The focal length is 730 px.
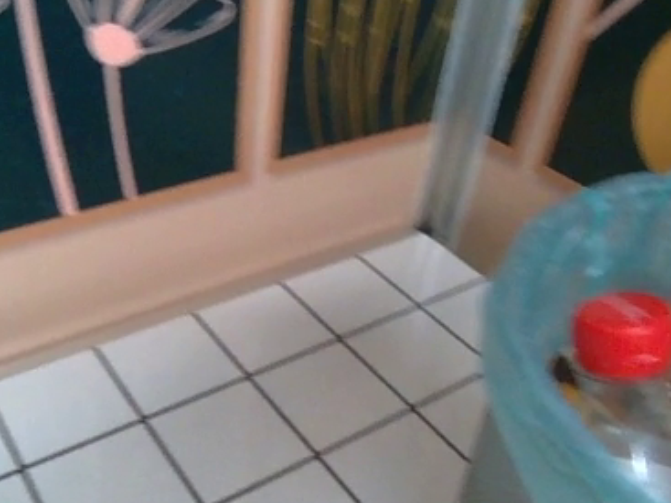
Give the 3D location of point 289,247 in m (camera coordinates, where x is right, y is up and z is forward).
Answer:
(-0.050, 0.003, 0.774)

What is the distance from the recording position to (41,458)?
0.512 m

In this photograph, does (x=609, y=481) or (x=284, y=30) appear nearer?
(x=609, y=481)

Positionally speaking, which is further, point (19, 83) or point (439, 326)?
point (439, 326)

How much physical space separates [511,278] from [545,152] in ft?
1.671

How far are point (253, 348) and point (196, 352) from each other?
5.1cm

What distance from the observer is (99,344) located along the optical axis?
2.039 ft

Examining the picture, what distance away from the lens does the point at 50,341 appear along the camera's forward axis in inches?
24.40

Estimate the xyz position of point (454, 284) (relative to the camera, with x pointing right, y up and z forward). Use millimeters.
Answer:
(121, -35, 764)

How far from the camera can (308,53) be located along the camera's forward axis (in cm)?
66.0

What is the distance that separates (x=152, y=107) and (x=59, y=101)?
79 millimetres

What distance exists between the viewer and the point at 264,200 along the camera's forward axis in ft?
2.347

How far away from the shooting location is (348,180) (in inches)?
30.69

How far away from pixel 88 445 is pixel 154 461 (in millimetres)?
54

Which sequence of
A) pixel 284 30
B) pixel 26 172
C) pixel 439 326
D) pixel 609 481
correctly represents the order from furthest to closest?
pixel 439 326, pixel 284 30, pixel 26 172, pixel 609 481

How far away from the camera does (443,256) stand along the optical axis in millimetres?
804

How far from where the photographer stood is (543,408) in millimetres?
230

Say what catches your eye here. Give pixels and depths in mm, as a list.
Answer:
- low wooden wall (41, 295): 604 mm
- light-blue liner (543, 421): 228 mm
